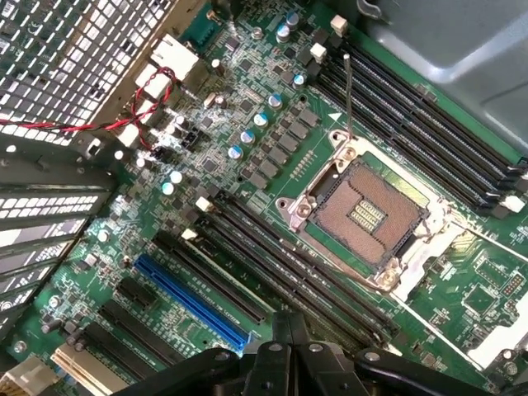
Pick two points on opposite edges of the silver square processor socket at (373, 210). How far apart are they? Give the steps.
True span ~ 7.9 cm
Edge pixels: (331, 265), (405, 169)
Apparent span = sqrt((405 - 331)**2 + (265 - 169)**2) = 121 px
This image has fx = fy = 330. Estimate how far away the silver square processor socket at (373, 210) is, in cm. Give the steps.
Depth = focal length * true span / apparent span = 330 * 7.9 / 121 = 21.5 cm
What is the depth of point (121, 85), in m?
0.185
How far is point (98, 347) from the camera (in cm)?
21.5
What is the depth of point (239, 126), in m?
0.215
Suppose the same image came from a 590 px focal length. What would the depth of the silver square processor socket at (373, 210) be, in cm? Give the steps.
Depth = focal length * true span / apparent span = 590 * 7.9 / 121 = 38.5 cm
